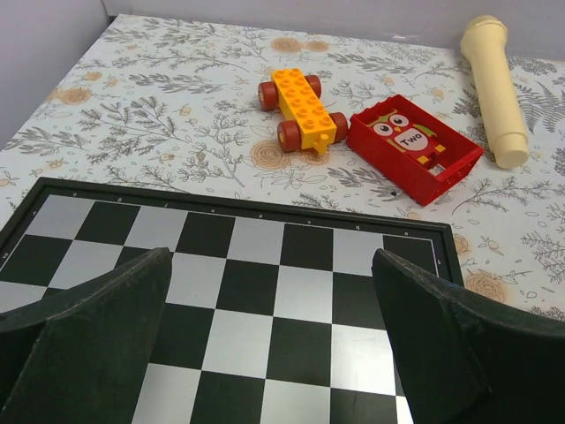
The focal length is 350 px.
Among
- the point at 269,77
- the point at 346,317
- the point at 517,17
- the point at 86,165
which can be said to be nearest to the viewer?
the point at 346,317

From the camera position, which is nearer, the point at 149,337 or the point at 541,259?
the point at 149,337

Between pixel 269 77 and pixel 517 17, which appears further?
pixel 517 17

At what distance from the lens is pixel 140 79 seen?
0.386 meters

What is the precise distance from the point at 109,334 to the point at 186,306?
0.118m

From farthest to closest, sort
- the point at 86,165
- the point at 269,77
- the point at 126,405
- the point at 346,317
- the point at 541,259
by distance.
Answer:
1. the point at 269,77
2. the point at 86,165
3. the point at 541,259
4. the point at 346,317
5. the point at 126,405

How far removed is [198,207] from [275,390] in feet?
0.446

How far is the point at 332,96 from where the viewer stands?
0.381 meters

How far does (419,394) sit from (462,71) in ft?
1.438

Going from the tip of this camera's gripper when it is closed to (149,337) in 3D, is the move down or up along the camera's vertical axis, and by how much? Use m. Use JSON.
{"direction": "down", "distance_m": 0.026}

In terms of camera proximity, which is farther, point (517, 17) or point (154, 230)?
point (517, 17)

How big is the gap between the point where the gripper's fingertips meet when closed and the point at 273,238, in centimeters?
9.3

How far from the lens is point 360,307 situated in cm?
21.4

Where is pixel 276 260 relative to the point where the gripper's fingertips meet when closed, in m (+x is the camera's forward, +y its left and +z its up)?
(0.082, -0.002, -0.012)

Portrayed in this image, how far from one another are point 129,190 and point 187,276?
0.090 metres

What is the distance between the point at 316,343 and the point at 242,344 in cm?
4.3

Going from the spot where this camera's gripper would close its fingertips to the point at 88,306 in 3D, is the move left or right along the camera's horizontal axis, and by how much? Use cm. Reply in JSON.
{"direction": "left", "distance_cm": 4.4}

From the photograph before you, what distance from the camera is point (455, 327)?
8.3 cm

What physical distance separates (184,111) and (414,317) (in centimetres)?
31.5

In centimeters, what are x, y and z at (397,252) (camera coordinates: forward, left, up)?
(24.0, -8.5, -2.6)

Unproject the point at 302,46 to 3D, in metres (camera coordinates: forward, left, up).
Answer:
(0.444, -0.034, 0.217)

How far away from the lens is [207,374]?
0.187m

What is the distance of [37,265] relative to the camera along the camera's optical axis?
0.222 m

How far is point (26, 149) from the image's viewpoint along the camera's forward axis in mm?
314

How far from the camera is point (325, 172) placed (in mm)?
311

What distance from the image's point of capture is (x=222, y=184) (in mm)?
298

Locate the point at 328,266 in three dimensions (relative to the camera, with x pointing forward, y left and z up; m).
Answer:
(0.230, -0.035, -0.034)
